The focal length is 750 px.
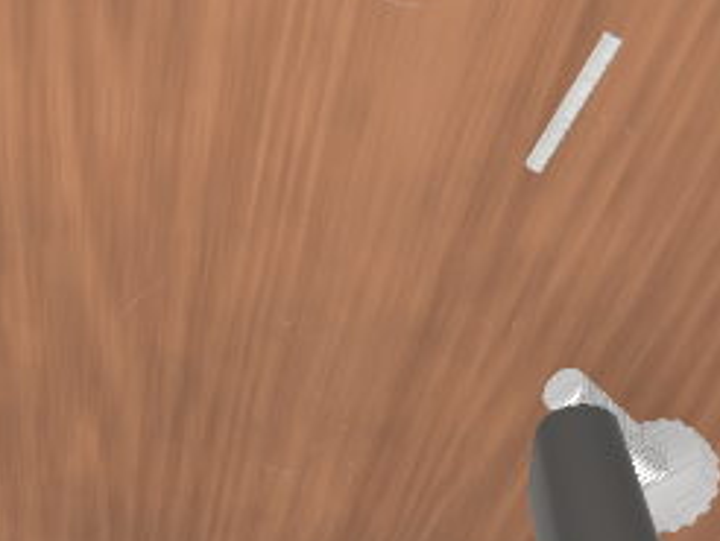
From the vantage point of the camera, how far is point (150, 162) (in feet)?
0.886

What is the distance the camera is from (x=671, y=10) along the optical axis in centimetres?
23.4

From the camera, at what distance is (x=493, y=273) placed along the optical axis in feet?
0.950

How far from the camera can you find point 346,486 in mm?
361

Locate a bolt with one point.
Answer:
(662,466)

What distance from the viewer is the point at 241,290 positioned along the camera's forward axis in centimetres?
29.9

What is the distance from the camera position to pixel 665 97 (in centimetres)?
24.9

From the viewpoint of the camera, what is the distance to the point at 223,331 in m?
0.311

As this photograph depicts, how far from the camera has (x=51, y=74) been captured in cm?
25.4
